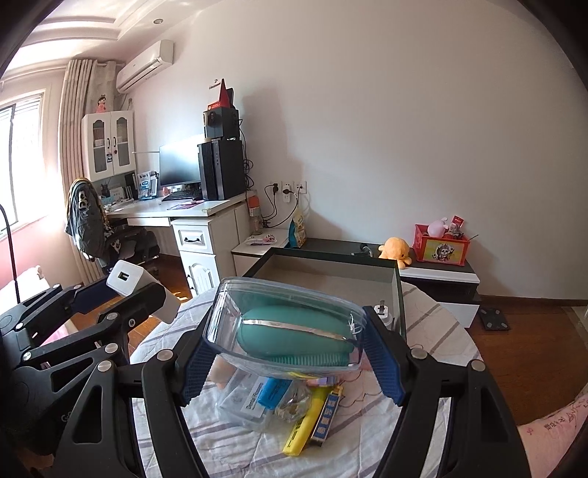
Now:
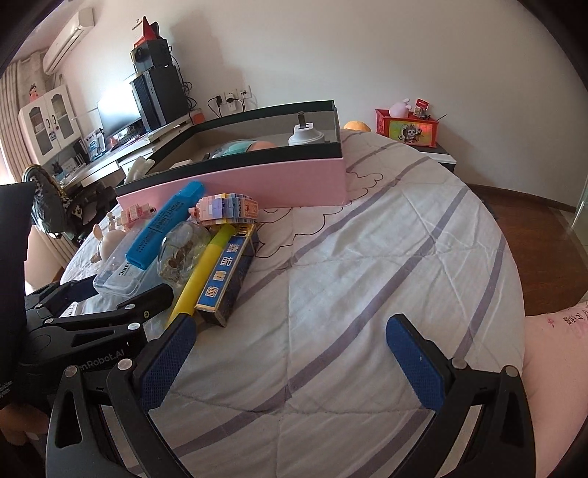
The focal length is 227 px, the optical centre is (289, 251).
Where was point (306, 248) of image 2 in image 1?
[371, 404]
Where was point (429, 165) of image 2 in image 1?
[456, 334]
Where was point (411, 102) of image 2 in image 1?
[448, 220]
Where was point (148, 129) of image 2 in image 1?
[205, 198]
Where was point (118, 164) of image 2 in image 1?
[170, 222]
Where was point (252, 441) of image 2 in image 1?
out of view
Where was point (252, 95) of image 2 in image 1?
[307, 192]
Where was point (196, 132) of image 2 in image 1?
[274, 254]
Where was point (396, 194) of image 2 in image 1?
hidden
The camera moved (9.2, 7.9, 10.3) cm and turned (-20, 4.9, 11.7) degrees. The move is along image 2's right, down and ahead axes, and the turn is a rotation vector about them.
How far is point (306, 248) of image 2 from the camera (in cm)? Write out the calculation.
Match in image 1: (371, 404)
Lens distortion: too large to triangulate
Estimated depth: about 16.5 cm
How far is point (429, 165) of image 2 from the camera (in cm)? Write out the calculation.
Match in image 1: (456, 334)
Lens distortion: too large to triangulate
Estimated depth: about 22.5 cm
